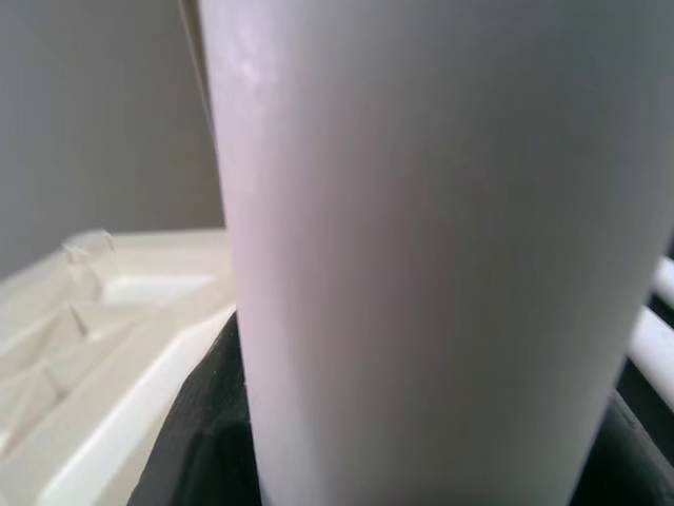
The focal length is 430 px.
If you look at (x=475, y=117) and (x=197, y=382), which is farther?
(x=197, y=382)

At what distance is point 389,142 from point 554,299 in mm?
27

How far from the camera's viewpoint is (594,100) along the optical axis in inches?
1.65

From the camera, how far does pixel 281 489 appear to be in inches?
2.40

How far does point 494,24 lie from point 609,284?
1.31 inches

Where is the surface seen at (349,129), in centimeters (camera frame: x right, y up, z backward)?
(0.1, 1.2, -4.4)

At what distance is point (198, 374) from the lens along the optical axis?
6.7cm

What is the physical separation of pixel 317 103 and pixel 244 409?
0.044m

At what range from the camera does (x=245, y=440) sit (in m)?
0.061

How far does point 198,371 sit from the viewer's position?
6.7 cm

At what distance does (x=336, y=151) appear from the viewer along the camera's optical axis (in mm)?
45

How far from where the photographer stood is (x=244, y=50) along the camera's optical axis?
0.047 meters

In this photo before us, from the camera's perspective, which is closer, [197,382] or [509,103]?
[509,103]

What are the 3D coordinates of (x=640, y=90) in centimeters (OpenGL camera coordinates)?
(3.0, 1.6, -4.2)

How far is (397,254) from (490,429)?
0.092 ft

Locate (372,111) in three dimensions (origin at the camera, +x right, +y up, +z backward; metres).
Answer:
(0.004, 0.014, -0.043)

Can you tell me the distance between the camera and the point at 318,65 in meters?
0.043

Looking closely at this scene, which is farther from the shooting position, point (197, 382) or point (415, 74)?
point (197, 382)

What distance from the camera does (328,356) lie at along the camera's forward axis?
5.4 centimetres
